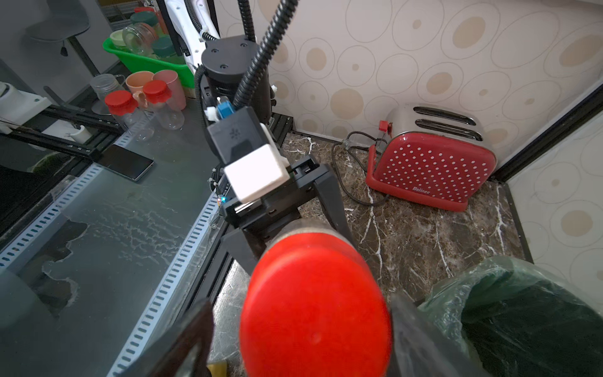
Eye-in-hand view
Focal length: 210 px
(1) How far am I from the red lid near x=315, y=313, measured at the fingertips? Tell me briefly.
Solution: 2.0 cm, roughly.
